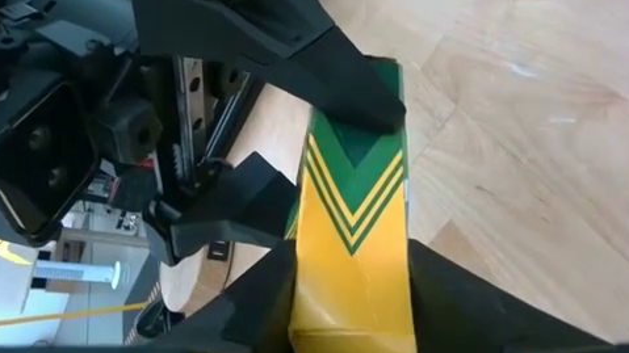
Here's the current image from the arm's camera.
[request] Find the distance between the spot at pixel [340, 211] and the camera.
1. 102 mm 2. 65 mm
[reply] 1.
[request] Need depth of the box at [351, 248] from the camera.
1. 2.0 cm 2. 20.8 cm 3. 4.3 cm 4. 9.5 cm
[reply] 4.
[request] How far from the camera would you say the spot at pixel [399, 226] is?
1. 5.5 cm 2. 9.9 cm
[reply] 2.
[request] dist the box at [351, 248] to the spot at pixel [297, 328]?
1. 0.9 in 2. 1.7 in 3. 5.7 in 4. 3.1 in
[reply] 1.
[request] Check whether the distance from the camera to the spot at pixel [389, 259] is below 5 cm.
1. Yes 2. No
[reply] 2.
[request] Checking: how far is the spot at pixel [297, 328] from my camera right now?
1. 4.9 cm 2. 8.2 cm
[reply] 2.
